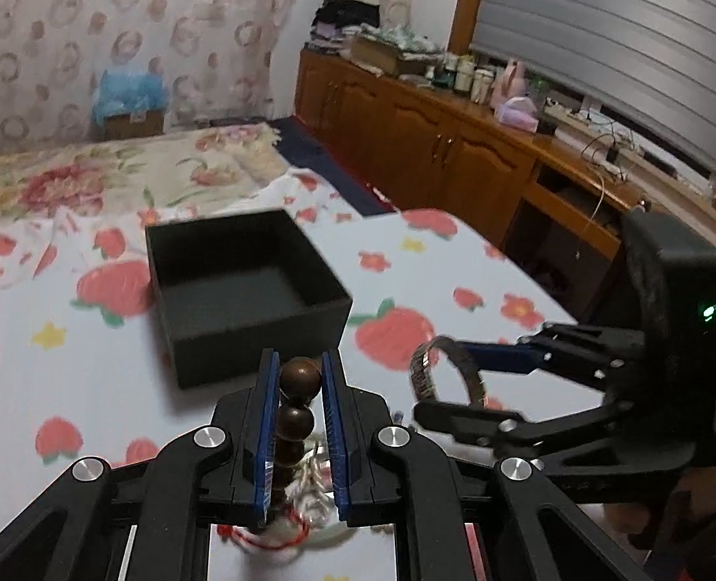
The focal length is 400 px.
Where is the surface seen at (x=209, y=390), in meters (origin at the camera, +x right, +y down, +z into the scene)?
(-0.101, 0.072, 0.258)

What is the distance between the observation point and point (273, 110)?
6.899ft

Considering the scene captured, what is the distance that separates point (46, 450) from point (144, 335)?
12.2cm

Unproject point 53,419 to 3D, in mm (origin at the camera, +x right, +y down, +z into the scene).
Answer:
(-199, 93, 198)

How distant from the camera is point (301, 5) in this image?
1.797 meters

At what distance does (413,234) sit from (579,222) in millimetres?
940

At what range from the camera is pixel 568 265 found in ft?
4.940

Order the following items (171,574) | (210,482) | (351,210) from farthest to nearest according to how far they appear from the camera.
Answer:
(351,210)
(210,482)
(171,574)

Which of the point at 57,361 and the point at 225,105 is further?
the point at 225,105

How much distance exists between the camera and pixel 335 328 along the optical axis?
0.953 ft

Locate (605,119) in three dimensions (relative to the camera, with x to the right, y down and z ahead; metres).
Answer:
(1.080, -0.683, 1.329)

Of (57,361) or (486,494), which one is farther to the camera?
(57,361)

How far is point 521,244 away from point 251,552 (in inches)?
60.04

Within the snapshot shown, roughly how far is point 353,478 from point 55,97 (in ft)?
6.959

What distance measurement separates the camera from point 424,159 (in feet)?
5.204

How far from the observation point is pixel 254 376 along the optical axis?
27.8 cm

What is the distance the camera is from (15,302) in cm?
25.2

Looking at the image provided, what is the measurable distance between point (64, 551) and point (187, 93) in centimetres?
218.6

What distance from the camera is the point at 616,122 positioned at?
1288 millimetres

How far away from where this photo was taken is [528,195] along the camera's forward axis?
1.269m

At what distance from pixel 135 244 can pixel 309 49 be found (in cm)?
180.3

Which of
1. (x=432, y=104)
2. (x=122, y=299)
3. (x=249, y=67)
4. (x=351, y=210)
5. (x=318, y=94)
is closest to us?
(x=122, y=299)

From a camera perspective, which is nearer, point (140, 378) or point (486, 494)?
point (486, 494)
